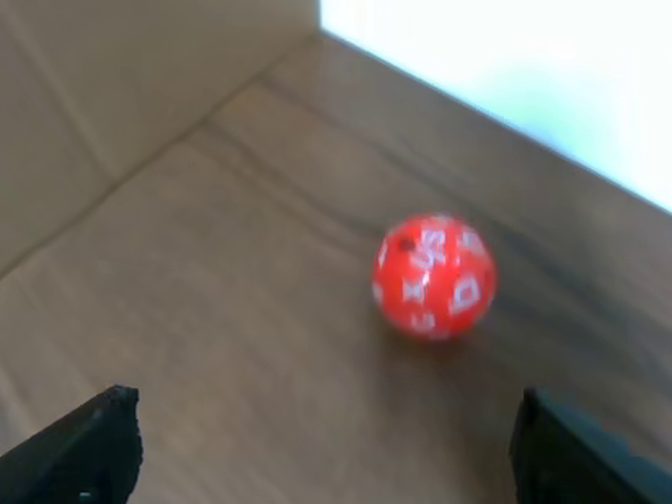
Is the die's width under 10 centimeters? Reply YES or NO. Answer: YES.
